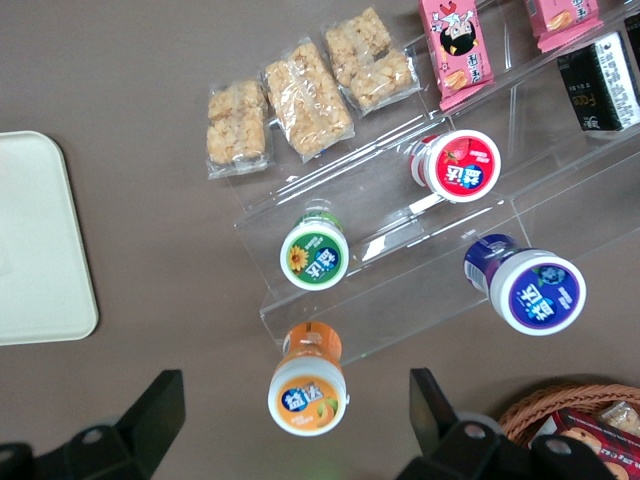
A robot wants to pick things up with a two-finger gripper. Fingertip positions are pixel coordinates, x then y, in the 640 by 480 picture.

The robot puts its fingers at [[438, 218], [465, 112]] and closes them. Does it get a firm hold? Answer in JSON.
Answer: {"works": true}

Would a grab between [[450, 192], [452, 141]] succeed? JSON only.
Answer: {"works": false, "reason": "too_narrow"}

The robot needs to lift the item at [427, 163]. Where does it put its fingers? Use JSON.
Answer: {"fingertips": [[446, 211], [457, 120]]}

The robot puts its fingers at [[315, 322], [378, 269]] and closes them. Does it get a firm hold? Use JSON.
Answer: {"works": false, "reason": "misses"}

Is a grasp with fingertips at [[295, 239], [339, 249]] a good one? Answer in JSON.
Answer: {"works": false, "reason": "too_narrow"}

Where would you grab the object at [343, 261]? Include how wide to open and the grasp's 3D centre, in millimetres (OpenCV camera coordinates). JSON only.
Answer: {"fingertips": [[273, 241], [358, 257]], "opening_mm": 75, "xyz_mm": [-7, 8, 336]}

